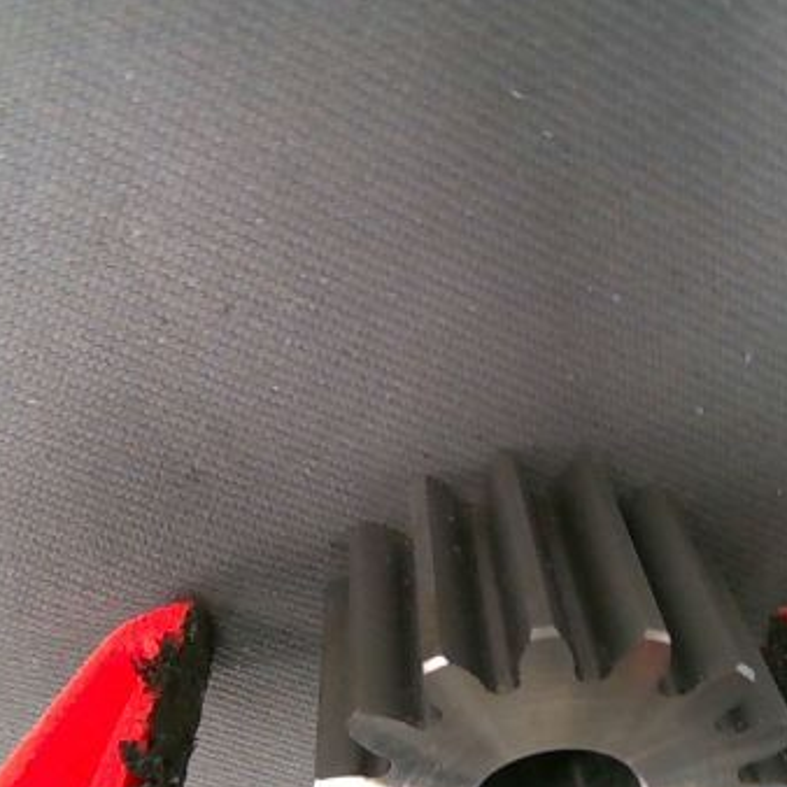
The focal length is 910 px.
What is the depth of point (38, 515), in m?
0.09
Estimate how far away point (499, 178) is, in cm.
7.3
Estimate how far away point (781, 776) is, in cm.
7.9
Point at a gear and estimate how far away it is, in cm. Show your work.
Location: (555, 720)
Endpoints: (322, 698), (781, 698)
Apparent size = 781 - 322 = 459 px
Physical size ≈ 3.9 cm
Distance from the camera = focal length × physical size / apparent size = 910 × 3.9 / 459 = 7.7 cm
